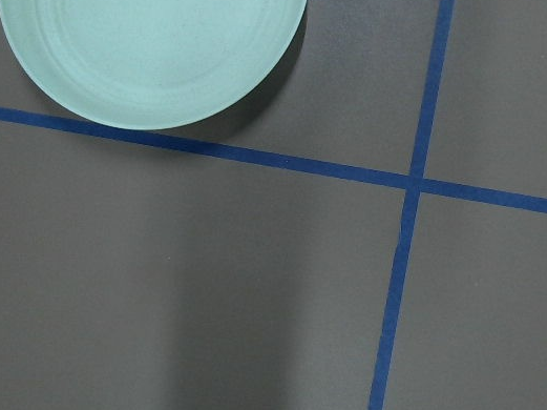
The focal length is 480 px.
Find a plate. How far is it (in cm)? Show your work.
Location: (138, 39)
Endpoints: (7, 39), (291, 39)
Apparent size = 291 - 7 = 284 px
Actual size ≈ 20.2 cm
Depth = focal length × actual size / apparent size = 480 × 20.2 / 284 = 34.1 cm
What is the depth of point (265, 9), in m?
0.353
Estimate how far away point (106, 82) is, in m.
0.359
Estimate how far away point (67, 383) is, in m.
0.367
